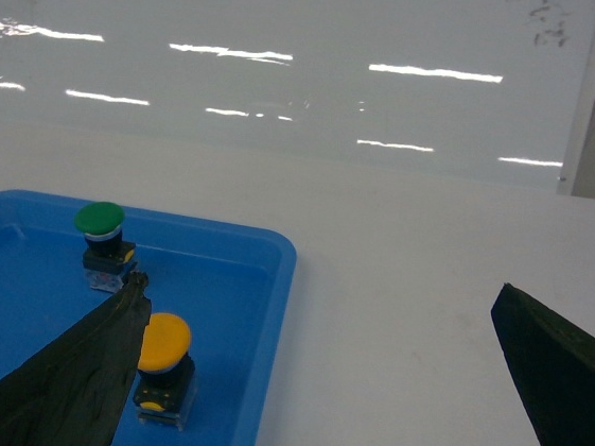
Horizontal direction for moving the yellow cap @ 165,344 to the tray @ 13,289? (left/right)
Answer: Left.
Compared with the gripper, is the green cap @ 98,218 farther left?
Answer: Yep.
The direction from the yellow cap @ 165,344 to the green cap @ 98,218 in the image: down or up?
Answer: Up.
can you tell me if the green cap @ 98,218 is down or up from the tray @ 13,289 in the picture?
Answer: Up.
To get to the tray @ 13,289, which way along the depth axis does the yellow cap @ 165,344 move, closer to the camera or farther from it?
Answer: Farther.
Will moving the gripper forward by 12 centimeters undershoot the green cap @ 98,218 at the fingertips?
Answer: Yep.
